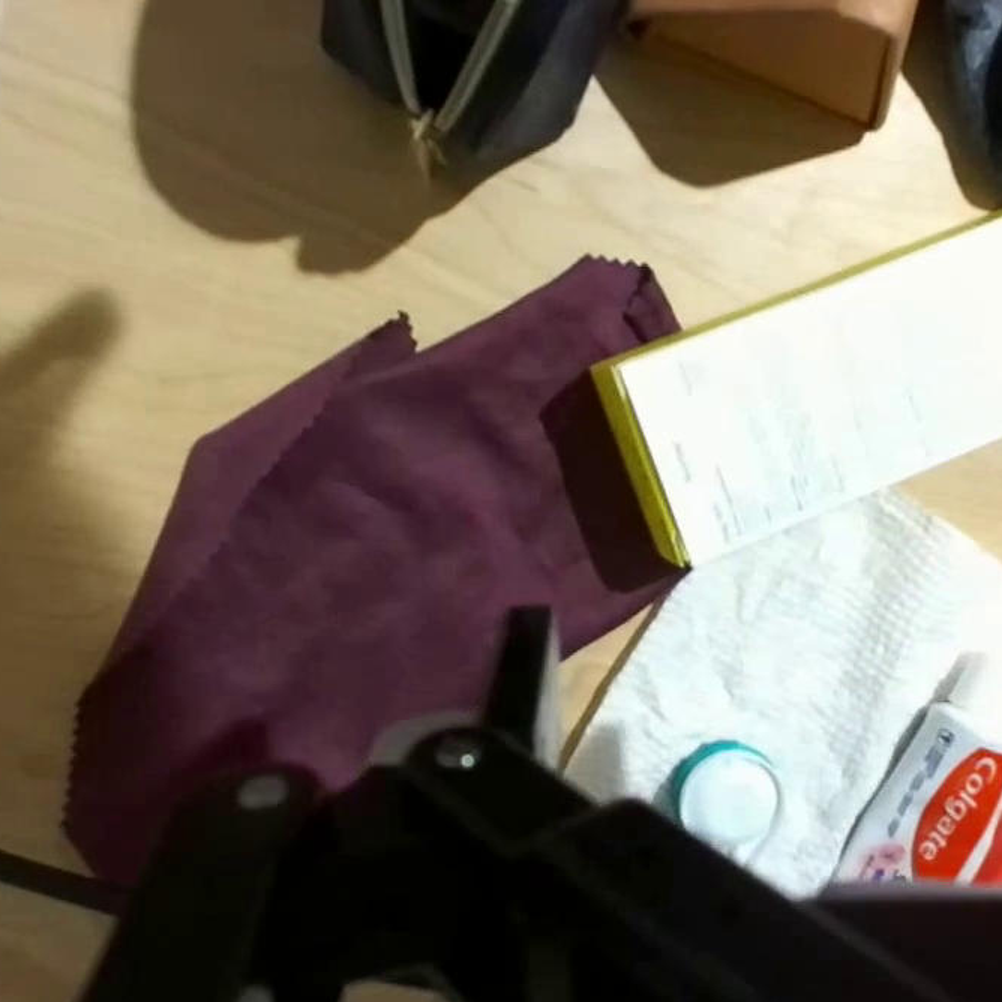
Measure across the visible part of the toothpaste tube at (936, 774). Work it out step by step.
Actual span ≈ 3.3 cm
Endpoints: (900, 754), (1001, 810)
Span in the image = √((1001 − 900)² + (810 − 754)²) = 115 px
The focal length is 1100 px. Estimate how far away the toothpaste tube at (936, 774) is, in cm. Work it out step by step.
Distance from the camera = focal length × actual span / span in the image = 1100 × 3.3 / 115 = 31.6 cm
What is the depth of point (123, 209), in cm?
25.7
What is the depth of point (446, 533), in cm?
27.9
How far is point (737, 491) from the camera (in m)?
0.260
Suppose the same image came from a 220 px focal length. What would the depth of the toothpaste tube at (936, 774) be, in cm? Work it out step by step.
Distance from the camera = focal length × actual span / span in the image = 220 × 3.3 / 115 = 6.3 cm
